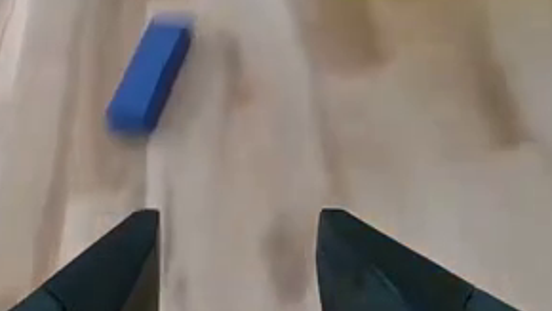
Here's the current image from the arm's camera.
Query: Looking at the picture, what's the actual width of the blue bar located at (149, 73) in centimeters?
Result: about 2.9 centimeters
